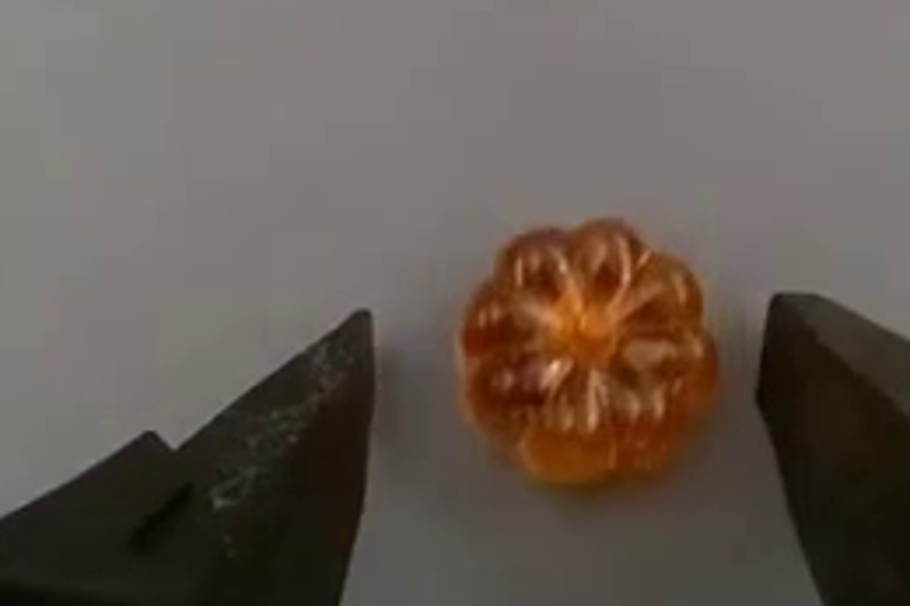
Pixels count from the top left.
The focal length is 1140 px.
**The orange pumpkin lands on which side, right or left, if the image is flipped top-to-bottom?**
right

**Would lifting the orange pumpkin straight up in the picture leave it on the left side of the image?**
no

